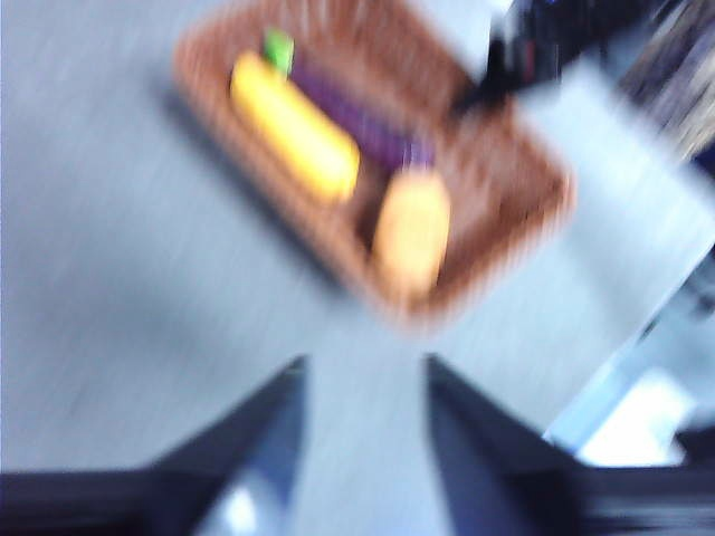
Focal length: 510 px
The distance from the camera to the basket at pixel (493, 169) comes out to 0.554 metres.
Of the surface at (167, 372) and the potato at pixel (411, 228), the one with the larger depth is the potato at pixel (411, 228).
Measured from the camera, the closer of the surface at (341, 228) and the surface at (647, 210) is the surface at (341, 228).
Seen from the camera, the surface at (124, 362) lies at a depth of 0.379 metres.
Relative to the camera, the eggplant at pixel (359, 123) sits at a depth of 0.516 metres.
